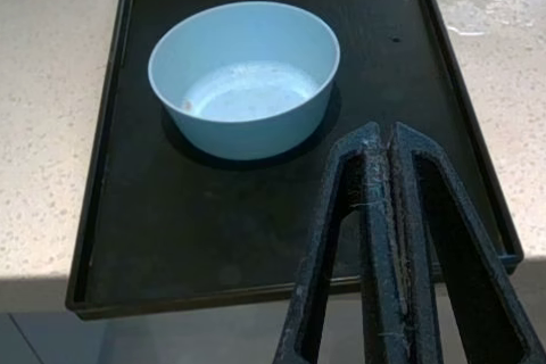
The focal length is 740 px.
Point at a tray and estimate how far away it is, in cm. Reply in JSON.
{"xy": [197, 220], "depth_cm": 43.9}
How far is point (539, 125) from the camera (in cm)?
49.7
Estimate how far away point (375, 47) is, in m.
0.546
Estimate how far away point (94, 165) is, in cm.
45.5
